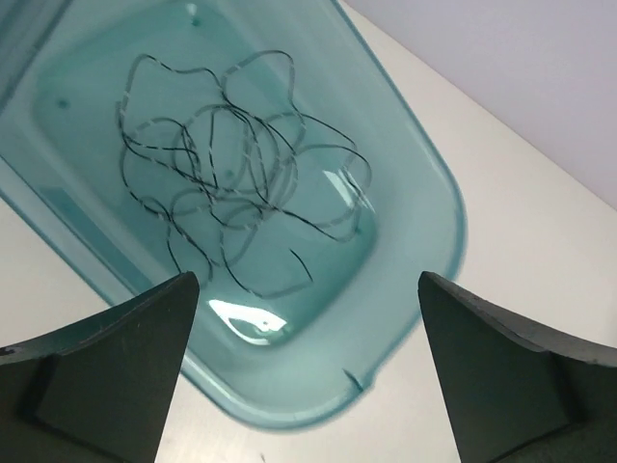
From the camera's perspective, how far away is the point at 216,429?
0.321m

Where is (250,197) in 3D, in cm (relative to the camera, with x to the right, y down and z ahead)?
(-4.2, -3.7, 33.3)

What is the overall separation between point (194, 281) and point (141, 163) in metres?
0.194

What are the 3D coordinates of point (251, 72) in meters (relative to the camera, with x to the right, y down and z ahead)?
(-0.041, -0.151, 0.339)

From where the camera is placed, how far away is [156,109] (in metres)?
0.311

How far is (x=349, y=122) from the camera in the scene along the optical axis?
1.103ft

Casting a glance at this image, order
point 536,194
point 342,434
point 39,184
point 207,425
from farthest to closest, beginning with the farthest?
point 536,194 → point 342,434 → point 207,425 → point 39,184

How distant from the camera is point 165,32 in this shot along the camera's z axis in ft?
1.041

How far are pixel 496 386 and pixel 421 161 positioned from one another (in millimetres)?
253

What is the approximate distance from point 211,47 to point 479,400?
33.8 cm

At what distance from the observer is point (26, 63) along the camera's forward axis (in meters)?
0.280

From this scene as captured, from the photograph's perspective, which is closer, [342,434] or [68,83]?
[68,83]

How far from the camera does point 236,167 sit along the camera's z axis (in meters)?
0.330

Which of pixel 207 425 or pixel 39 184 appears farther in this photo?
pixel 207 425

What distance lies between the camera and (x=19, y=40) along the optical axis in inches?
10.57

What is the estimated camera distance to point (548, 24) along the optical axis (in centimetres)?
31.0

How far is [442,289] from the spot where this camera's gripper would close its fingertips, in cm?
5.7

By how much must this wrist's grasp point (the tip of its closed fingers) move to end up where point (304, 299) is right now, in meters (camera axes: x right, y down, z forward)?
(0.008, 0.039, 0.199)

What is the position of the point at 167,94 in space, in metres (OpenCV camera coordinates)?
(-0.109, -0.122, 0.315)

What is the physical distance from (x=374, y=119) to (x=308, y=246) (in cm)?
12.8

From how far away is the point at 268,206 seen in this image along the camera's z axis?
339 mm

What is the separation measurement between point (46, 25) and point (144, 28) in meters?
0.068

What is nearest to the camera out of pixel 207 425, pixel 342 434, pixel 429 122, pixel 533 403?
pixel 533 403

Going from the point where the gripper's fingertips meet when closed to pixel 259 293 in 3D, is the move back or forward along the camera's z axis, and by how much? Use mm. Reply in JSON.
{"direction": "forward", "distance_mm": 184}

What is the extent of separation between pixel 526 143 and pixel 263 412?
0.445 metres

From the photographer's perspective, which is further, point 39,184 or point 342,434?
point 342,434

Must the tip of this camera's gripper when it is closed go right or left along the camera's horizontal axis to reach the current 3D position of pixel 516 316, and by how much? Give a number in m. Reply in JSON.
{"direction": "right", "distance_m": 0.058}
